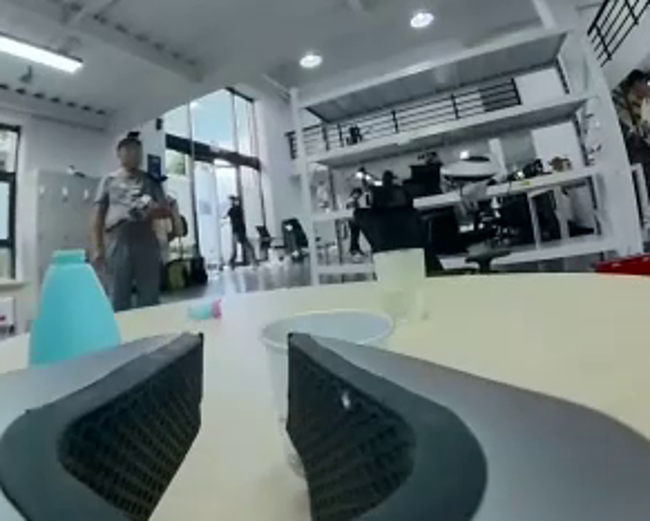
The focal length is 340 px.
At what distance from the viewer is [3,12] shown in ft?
4.583

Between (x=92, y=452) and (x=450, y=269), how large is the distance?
2040mm

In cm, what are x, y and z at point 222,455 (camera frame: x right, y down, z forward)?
(-5.9, 12.8, 20.6)

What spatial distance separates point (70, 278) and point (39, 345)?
0.055 metres

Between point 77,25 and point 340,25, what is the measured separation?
2.347 meters

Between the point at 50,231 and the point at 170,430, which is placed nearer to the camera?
the point at 170,430

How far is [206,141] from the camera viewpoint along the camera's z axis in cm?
473.1

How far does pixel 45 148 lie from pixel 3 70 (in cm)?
122.3

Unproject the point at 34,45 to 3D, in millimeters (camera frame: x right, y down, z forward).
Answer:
(-2190, -1576, 1592)

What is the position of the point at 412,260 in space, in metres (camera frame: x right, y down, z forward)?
(0.128, 0.002, 0.513)

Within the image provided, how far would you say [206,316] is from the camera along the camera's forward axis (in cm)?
60.6

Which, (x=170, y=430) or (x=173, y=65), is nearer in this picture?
(x=170, y=430)

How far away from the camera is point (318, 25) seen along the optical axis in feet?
8.771

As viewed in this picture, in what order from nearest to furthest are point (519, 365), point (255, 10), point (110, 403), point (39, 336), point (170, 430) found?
point (110, 403)
point (170, 430)
point (39, 336)
point (519, 365)
point (255, 10)

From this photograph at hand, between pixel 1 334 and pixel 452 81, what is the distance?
4864 mm

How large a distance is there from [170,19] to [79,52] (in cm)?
109.0

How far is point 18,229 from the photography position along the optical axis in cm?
305.4

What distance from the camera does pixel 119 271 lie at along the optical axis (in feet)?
6.611

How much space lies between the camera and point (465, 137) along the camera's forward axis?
2.332 meters

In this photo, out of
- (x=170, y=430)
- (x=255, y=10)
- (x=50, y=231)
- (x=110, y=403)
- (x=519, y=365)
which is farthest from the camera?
(x=50, y=231)

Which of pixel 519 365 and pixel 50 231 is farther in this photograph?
pixel 50 231

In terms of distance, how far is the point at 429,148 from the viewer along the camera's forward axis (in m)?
2.501

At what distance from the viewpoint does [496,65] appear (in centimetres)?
209.9
